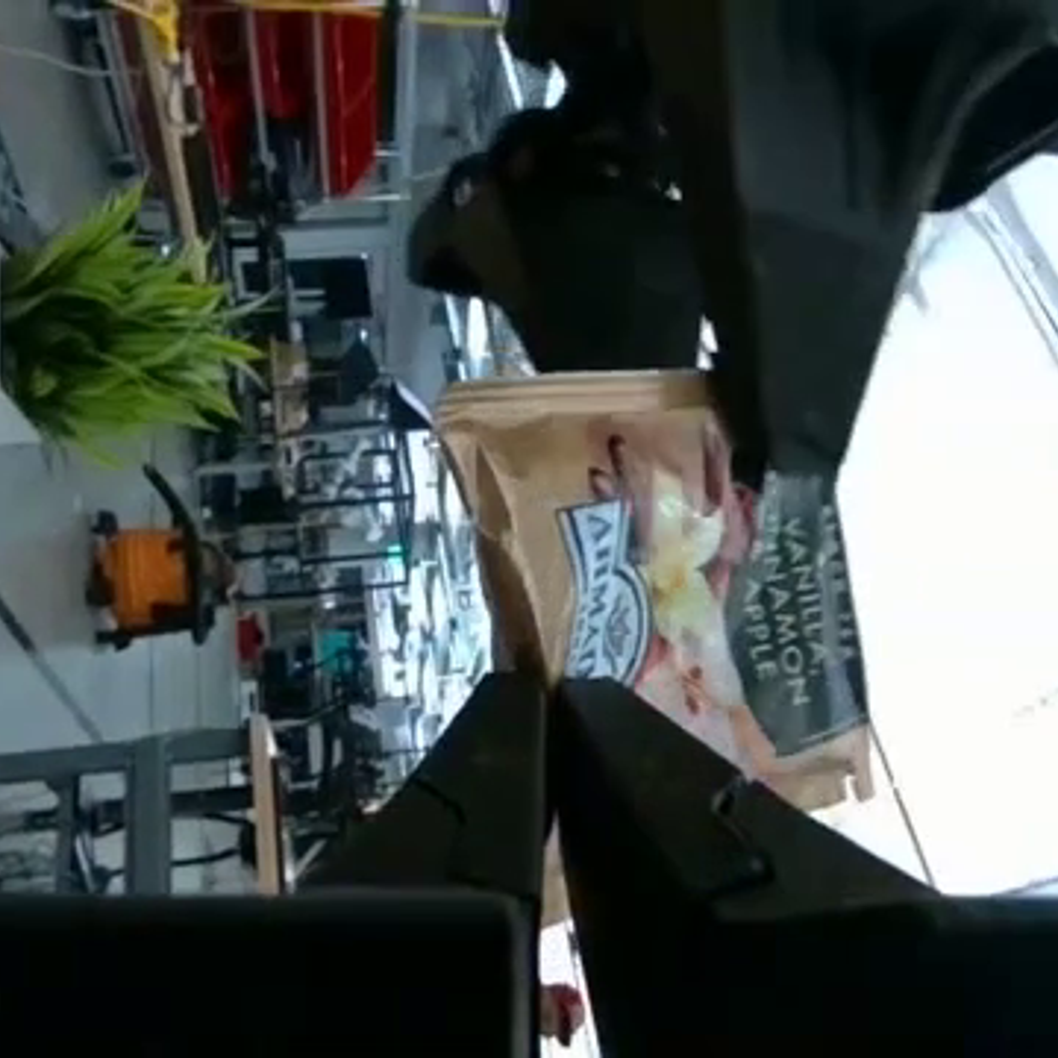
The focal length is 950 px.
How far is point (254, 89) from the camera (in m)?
4.251
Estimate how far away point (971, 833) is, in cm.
326.7
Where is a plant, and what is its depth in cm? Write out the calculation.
Position in the image: (124, 354)
Opposite edges: (13, 399), (214, 283)
Apparent size = √((214 - 13)² + (399 - 283)²) = 232 px
Physical size ≈ 9.6 cm
Depth = focal length · physical size / apparent size = 950 · 9.6 / 232 = 39.3 cm
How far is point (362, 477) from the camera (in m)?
5.061
